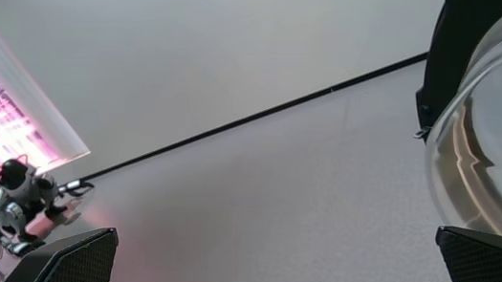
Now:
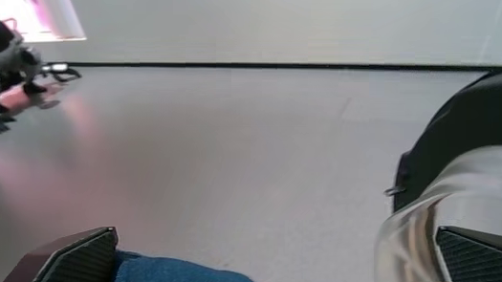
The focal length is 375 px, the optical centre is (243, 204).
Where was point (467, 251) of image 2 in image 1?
on the gripper
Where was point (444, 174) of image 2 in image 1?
[473, 64]
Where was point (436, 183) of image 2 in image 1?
[468, 77]
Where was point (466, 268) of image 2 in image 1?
on the gripper
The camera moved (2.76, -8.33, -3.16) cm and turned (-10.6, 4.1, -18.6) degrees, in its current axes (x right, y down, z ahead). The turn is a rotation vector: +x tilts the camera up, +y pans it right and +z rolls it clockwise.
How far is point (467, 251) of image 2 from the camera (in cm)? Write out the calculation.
Match in image 1: it moves with the camera, so can't triangulate
Estimated depth ≈ 8.9 cm
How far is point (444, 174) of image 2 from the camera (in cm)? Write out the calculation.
Match in image 1: (473, 64)
Lens distortion: small
Corrected for the turn = (473, 64) rotated by (10.6, -4.1, 18.6) degrees = (496, 70)
Parallax in y = 70 − 174 = -104 px
Pixels from centre = 70 − 204 = -134 px
Depth = (focal length × move down − pixels from centre × move ahead) / parallax = (375 × (-8.33) − (-134) × (-3.16)) / (-104) = (-3123.75 − 423.44) / (-104) = -3547.19 / (-104) = 34.1 cm
